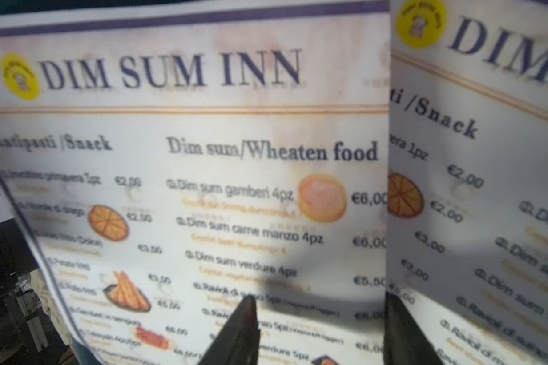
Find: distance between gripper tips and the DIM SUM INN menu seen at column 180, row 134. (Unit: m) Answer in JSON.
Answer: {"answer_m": 0.067}
